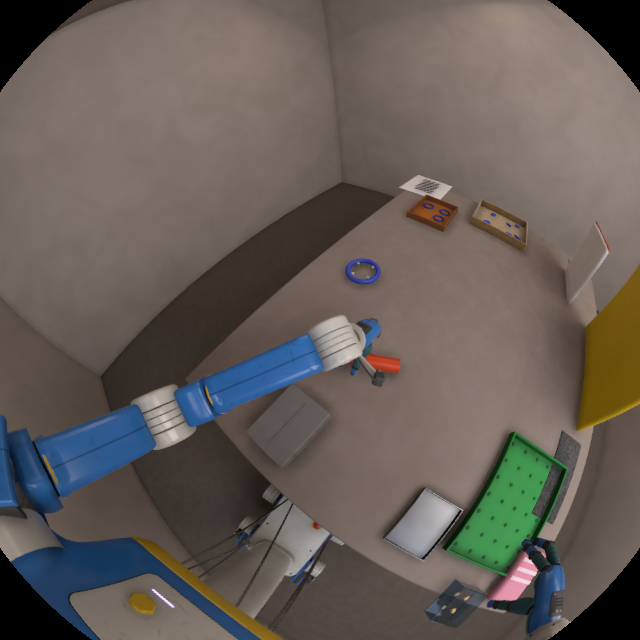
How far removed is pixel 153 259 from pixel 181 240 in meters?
0.295

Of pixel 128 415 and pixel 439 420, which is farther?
pixel 439 420

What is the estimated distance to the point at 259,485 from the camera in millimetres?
1048

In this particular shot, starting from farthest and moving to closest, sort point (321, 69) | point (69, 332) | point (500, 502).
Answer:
point (321, 69) > point (69, 332) > point (500, 502)

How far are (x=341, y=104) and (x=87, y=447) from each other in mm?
3237

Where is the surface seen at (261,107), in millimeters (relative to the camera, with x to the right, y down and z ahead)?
(-526, -1911, 1477)

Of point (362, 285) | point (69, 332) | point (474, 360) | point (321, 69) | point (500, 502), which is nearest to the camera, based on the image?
point (500, 502)

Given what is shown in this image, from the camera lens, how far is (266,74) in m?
1.252

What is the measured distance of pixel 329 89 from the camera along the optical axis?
1.774 meters

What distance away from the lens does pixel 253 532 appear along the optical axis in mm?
704

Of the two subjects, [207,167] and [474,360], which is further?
[207,167]

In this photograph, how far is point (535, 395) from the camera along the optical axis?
0.494 meters

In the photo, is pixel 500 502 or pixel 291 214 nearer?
pixel 500 502

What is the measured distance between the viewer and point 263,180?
201.9cm

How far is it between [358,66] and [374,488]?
3.193 m

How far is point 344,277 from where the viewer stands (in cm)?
83.8

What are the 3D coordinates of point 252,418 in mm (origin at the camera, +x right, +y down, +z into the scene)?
(-183, 267, 588)

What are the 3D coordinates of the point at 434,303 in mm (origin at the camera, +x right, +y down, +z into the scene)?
(385, -55, 732)

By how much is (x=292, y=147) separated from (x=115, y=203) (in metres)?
1.774

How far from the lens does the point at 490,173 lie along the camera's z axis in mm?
1521

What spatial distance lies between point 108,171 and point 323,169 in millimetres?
2336

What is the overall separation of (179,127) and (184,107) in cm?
17.1

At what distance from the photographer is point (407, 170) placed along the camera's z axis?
214.8cm
